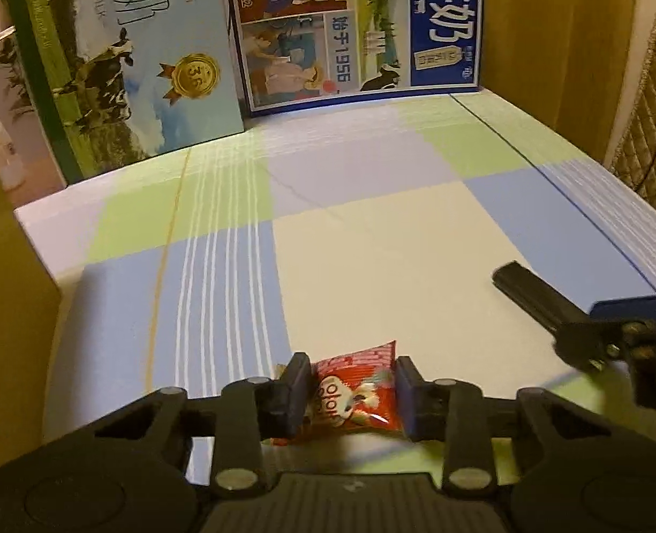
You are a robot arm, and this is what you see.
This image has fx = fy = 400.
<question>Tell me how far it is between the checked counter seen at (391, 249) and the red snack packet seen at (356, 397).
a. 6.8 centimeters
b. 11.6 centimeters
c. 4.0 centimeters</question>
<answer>b</answer>
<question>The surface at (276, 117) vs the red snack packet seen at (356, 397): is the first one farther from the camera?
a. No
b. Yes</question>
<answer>b</answer>
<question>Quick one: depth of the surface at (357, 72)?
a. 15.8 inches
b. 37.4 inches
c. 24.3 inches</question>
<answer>a</answer>
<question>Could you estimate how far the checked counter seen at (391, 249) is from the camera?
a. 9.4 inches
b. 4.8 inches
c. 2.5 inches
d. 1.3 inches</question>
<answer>a</answer>
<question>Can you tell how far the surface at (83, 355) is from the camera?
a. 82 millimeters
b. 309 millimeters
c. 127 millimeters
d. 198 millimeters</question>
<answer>d</answer>
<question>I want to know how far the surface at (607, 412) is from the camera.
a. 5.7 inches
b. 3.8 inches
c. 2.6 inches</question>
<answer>a</answer>
